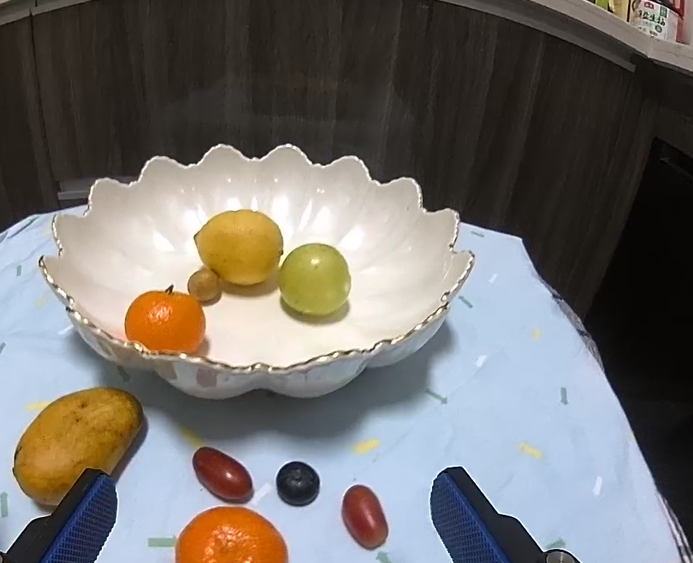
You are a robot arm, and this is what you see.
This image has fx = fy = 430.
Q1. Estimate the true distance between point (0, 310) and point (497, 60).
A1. ~67.3 centimetres

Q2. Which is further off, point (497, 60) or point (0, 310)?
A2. Point (497, 60), it's more distant.

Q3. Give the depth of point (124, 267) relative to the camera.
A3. Roughly 29.9 centimetres from the viewpoint.

